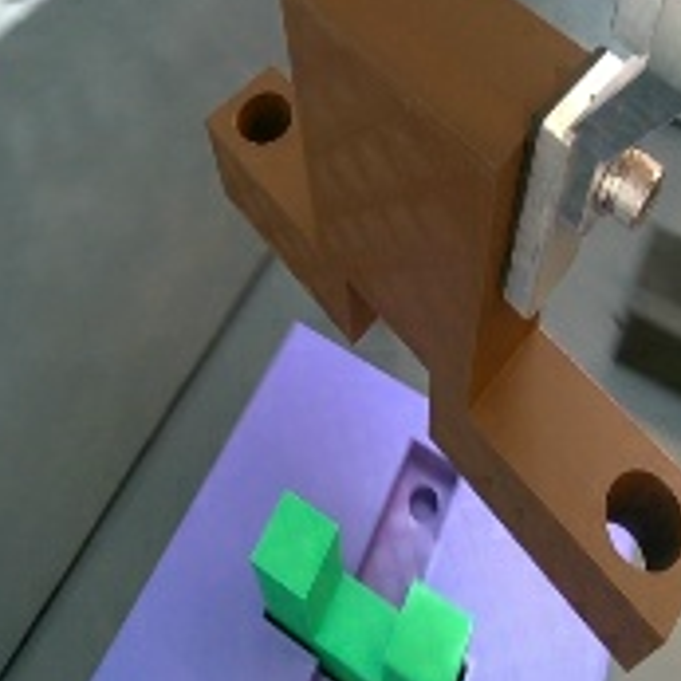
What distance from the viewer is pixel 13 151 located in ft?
1.27

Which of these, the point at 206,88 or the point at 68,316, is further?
the point at 206,88

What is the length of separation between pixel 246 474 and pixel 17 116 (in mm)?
219

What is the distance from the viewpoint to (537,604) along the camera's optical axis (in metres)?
0.33

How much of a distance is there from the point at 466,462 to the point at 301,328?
0.761ft

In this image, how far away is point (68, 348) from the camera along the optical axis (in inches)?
16.12

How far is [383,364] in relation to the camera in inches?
18.37

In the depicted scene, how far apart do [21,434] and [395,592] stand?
0.775ft

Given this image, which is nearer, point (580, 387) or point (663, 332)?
point (580, 387)

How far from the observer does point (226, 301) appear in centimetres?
48.7

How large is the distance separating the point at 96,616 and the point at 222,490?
10.7 cm

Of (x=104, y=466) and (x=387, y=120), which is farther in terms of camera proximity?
(x=104, y=466)

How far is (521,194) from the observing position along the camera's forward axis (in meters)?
0.12

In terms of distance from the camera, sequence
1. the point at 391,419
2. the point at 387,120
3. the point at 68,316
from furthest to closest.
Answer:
1. the point at 68,316
2. the point at 391,419
3. the point at 387,120

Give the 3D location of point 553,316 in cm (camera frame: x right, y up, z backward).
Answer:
(16.8, 1.4, -47.6)

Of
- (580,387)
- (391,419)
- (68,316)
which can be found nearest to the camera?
(580,387)

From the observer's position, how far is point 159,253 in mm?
451

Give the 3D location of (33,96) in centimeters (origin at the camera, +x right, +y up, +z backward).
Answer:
(-19.4, 11.6, -39.6)

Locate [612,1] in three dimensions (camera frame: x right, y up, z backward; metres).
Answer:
(0.268, 0.250, -0.573)

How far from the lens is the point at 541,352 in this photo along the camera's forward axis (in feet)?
0.60

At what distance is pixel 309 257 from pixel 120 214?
259 millimetres

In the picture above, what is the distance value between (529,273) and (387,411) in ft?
0.84

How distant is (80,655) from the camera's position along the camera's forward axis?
15.33 inches
